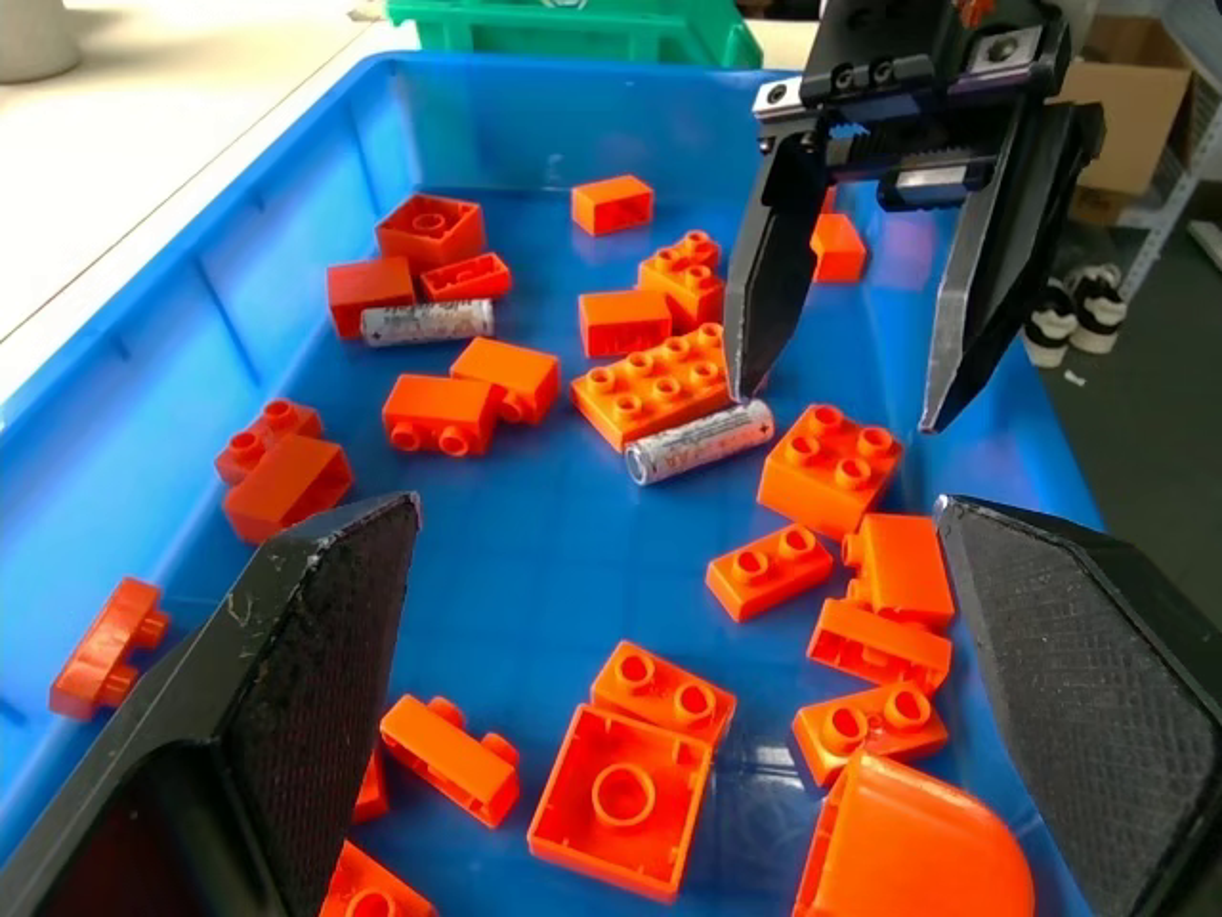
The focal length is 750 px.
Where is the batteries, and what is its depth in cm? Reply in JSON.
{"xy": [701, 440], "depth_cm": 22.7}
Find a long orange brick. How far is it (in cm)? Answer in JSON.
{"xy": [653, 383], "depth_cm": 24.4}
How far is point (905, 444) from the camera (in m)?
0.23
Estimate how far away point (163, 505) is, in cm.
20.0
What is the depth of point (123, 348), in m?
0.19
